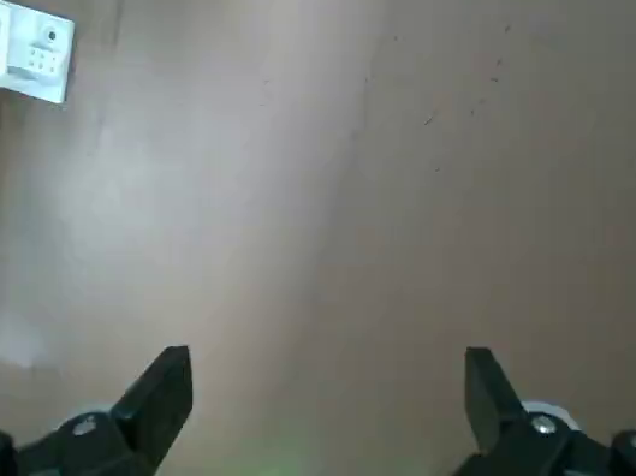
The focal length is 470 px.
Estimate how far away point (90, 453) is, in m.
0.09
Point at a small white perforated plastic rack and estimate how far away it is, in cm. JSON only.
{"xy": [21, 43], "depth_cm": 52.8}
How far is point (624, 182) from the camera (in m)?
0.53
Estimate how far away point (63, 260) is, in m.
0.61
